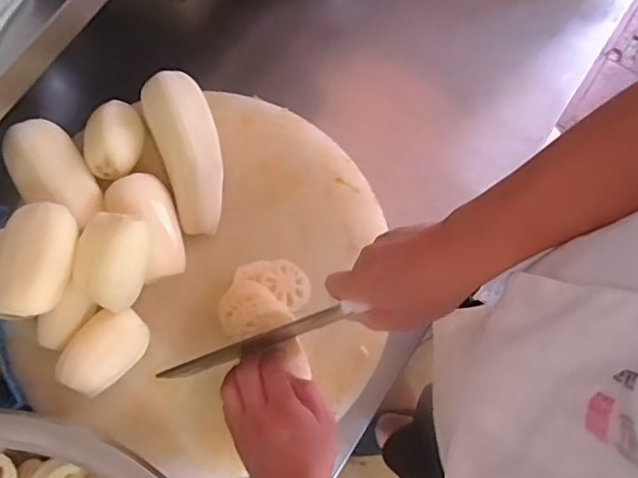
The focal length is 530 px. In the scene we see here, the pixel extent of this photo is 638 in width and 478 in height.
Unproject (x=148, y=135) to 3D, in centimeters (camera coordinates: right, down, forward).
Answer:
(-21.0, -12.7, 64.2)

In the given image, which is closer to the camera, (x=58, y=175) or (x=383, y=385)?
(x=58, y=175)

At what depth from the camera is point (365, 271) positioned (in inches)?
18.32

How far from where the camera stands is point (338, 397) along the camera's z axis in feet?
2.002

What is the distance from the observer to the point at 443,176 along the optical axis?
0.761m

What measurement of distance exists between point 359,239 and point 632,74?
1.668 metres

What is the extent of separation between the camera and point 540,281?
394 millimetres

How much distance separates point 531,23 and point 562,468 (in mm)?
716

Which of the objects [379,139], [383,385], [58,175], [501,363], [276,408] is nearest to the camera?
[501,363]

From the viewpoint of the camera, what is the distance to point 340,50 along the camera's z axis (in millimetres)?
808

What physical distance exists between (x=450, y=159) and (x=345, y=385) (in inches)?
14.23

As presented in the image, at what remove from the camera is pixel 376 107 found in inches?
30.86

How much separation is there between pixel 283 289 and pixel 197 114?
234 millimetres

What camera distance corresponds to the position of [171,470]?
1.874 ft

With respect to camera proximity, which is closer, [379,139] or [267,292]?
[267,292]

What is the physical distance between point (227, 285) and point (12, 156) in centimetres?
28.6

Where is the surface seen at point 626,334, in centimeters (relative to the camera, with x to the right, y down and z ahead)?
(17.1, 5.3, 30.3)

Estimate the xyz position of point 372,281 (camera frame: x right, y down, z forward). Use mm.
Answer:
(46, 37, 462)

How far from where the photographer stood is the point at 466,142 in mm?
781

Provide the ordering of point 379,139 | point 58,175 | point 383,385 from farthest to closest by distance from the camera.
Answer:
point 379,139 → point 383,385 → point 58,175

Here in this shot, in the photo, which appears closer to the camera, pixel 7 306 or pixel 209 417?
pixel 7 306

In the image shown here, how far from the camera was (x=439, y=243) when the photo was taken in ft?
1.419

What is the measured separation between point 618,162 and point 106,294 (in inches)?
18.13
